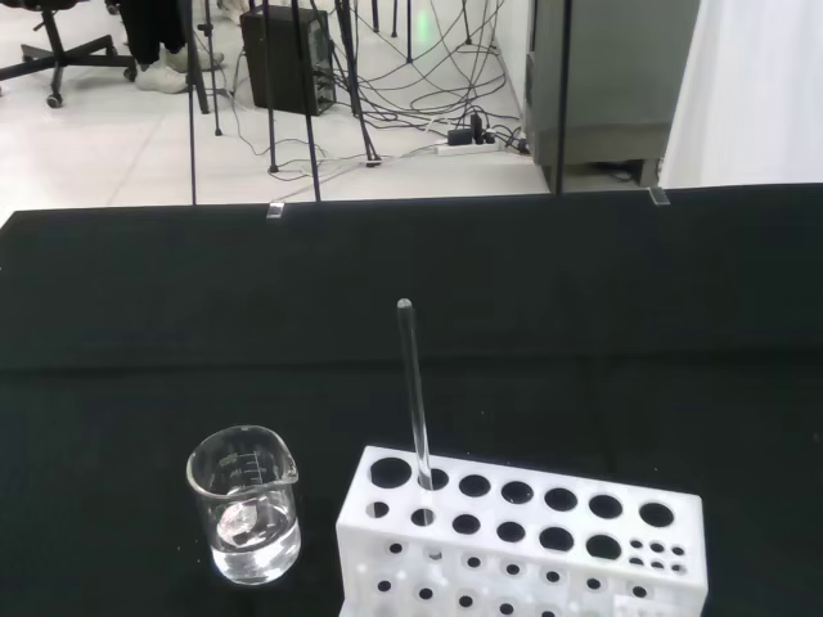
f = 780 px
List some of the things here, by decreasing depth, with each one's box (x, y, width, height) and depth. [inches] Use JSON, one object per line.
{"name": "black office chair", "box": [0, 0, 138, 109], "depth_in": 140.5}
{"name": "black computer tower", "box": [242, 6, 94, 110], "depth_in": 118.9}
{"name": "white power strip", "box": [437, 140, 65, 17], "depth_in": 113.9}
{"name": "gray metal cabinet", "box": [525, 0, 175, 184], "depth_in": 86.4}
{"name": "white curtain", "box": [661, 0, 162, 188], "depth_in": 55.4}
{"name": "glass beaker", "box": [186, 425, 115, 160], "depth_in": 23.3}
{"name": "glass stirring rod", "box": [397, 298, 36, 193], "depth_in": 16.6}

